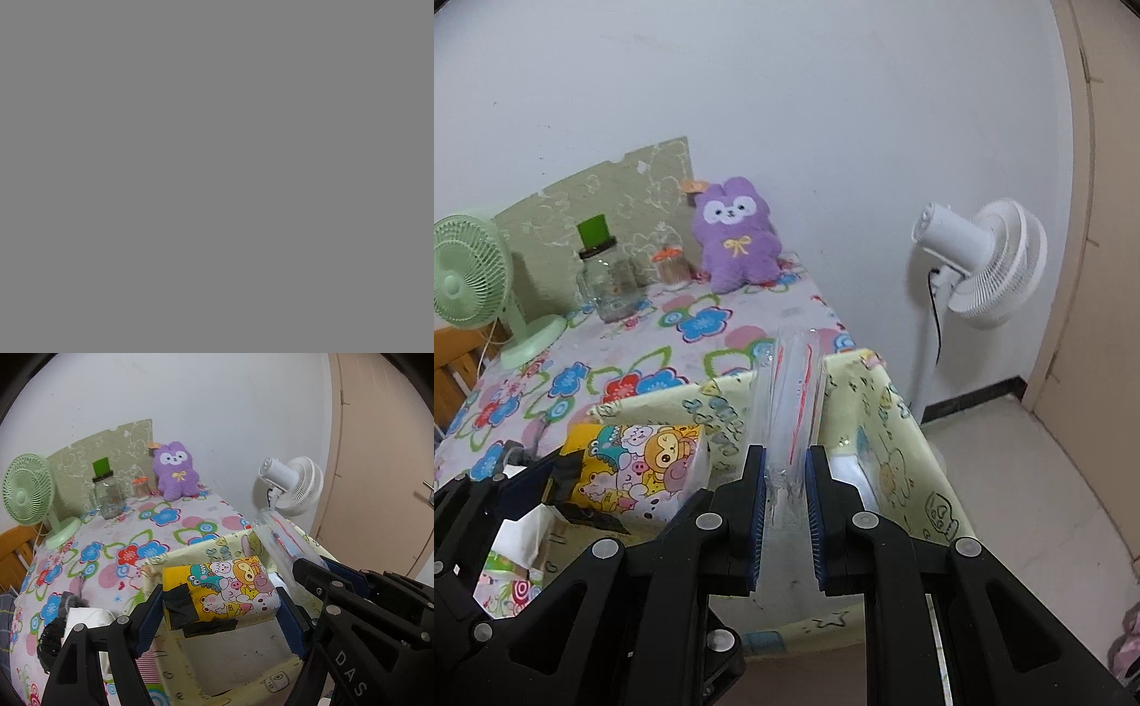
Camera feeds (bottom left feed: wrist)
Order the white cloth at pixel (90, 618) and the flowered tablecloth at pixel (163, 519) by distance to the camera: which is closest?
The white cloth.
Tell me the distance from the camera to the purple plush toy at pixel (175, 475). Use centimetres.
47.4 centimeters.
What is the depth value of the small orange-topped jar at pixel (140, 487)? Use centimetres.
49.0 centimeters.
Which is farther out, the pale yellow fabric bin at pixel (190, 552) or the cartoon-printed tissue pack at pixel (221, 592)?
The pale yellow fabric bin.
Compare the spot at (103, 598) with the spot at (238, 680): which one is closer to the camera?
The spot at (238, 680).
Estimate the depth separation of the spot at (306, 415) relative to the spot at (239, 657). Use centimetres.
47.4 centimeters.
